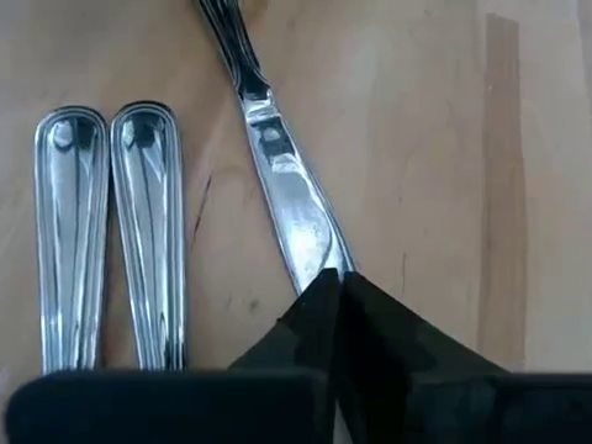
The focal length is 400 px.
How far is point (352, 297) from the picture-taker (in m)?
0.088

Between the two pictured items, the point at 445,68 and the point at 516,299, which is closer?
the point at 516,299

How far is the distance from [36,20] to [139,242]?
0.089 meters

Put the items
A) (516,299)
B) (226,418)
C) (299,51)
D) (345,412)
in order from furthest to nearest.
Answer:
(299,51)
(516,299)
(345,412)
(226,418)

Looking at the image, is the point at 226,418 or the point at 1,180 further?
the point at 1,180

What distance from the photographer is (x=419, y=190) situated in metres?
0.127

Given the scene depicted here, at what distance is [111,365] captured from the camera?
0.322 feet

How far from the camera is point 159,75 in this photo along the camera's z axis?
0.420ft

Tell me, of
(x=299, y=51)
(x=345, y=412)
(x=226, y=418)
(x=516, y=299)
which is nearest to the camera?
(x=226, y=418)

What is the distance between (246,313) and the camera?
0.106m

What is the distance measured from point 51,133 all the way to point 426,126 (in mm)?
116

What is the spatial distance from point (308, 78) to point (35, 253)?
9.7cm

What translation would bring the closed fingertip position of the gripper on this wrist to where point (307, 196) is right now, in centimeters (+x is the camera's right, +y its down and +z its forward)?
(-0.9, -2.5, 0.8)

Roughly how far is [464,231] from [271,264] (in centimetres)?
6.1

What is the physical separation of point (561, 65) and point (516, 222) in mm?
78

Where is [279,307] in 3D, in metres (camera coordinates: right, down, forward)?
(-0.004, 0.023, 0.108)

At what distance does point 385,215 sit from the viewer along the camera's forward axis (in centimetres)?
12.1

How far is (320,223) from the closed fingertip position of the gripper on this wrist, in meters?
0.019

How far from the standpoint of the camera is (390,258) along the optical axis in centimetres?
11.6

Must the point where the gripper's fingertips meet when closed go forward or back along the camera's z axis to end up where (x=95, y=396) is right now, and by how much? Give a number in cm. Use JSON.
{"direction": "back", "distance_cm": 7.5}

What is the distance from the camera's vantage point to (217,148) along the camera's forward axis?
12.1cm

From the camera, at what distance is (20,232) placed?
104 millimetres

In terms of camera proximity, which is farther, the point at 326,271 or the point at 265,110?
the point at 265,110

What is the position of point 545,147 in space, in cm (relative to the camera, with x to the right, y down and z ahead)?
(8.9, -2.7, 14.0)

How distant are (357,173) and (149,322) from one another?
0.238 feet

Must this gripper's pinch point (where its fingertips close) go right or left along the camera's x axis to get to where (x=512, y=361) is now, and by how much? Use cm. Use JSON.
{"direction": "right", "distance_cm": 4.8}

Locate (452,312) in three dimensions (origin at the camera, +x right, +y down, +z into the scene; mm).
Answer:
(45, 26, 114)
